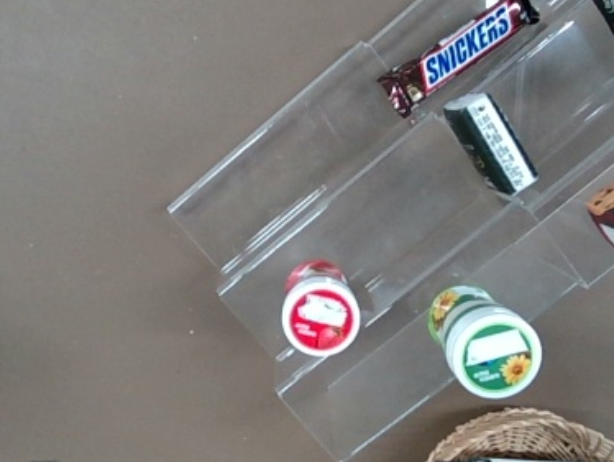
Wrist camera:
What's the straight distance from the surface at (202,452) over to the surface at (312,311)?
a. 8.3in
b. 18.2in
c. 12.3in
c. 12.3in
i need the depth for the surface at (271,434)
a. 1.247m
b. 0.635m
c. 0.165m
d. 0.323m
b. 0.635m
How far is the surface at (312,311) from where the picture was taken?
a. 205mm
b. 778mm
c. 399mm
c. 399mm
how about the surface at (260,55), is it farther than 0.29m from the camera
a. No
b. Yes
b. Yes
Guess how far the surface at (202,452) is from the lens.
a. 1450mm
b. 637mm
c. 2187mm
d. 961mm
b. 637mm
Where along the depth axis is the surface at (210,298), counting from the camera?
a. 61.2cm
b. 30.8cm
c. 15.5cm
a. 61.2cm
